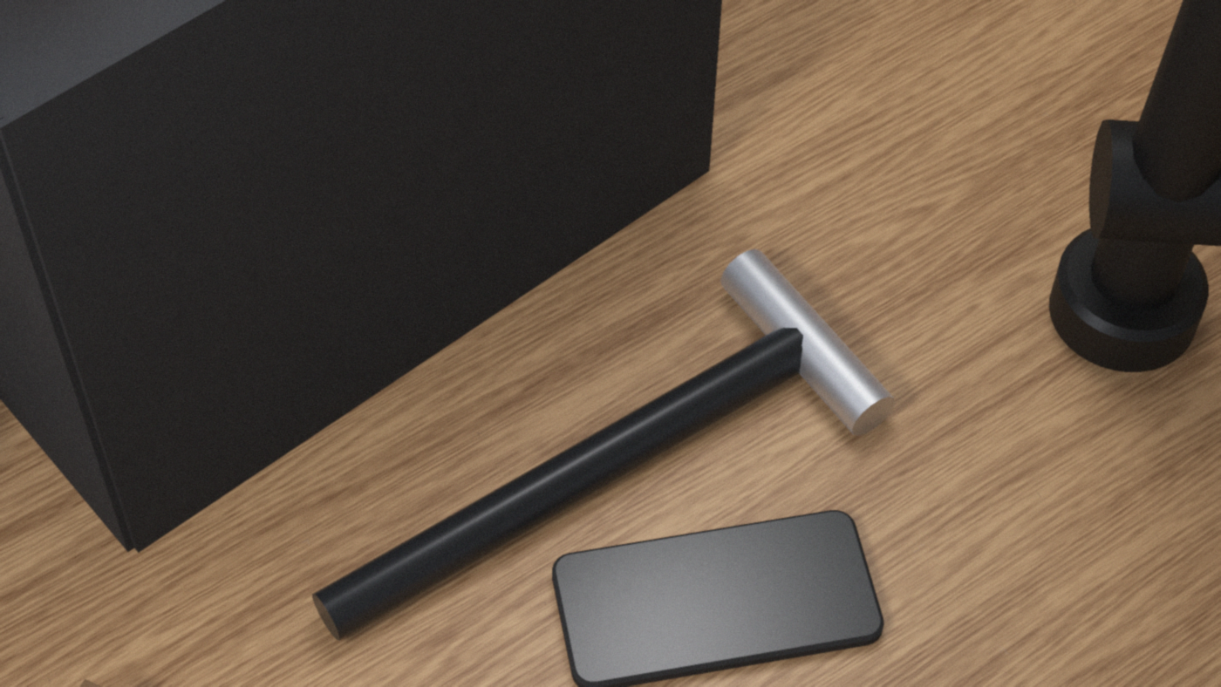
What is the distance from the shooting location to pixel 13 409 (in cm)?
111.0

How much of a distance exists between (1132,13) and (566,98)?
1.288ft

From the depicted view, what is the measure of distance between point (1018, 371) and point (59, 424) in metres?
0.474

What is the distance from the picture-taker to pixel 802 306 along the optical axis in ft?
3.716

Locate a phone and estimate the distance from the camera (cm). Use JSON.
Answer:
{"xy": [715, 600], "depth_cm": 105.5}

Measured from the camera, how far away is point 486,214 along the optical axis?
1088 mm

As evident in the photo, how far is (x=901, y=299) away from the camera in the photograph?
1.167m

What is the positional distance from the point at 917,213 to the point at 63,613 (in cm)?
48.6

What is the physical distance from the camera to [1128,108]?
124.4 cm

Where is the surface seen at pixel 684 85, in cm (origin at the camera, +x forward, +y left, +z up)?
(113.6, -3.7, 13.0)

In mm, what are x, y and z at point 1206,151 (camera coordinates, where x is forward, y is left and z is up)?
(1011, -268, 87)

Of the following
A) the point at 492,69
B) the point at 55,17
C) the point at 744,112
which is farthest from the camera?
the point at 744,112

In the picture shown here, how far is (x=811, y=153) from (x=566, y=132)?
187 mm

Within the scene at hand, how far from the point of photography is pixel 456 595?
1.065 metres

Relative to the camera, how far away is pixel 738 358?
1114 mm

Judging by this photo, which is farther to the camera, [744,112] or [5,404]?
[744,112]

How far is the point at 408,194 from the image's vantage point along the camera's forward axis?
103.1 cm

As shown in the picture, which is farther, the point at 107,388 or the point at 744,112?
the point at 744,112
